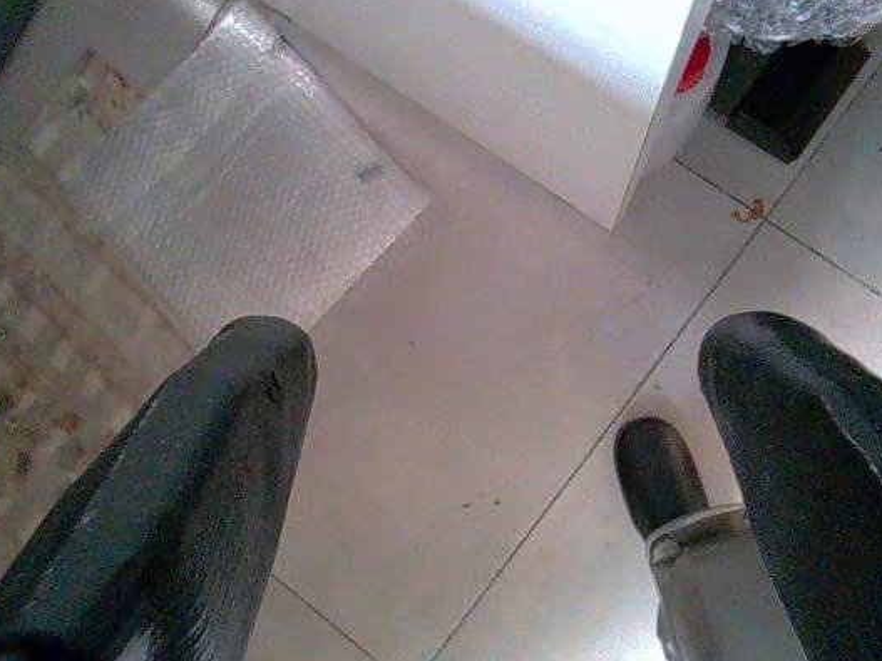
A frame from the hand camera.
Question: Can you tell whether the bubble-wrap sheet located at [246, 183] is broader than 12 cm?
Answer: Yes

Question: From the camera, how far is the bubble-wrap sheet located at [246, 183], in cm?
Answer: Approximately 70.8 cm

